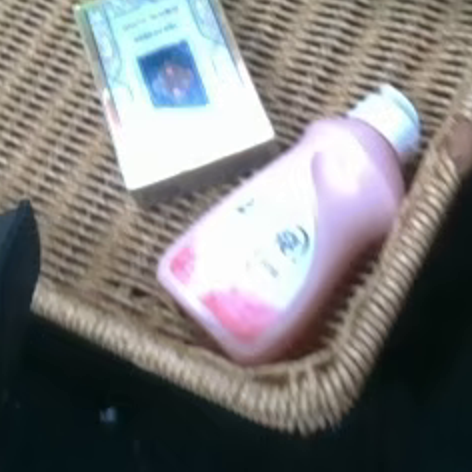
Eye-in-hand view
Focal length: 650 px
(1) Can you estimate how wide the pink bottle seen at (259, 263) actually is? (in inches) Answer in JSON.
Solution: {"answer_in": 1.7}
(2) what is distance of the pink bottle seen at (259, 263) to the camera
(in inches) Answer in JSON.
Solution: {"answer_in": 8.4}
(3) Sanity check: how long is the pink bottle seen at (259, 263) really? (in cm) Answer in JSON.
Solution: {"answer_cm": 10.3}
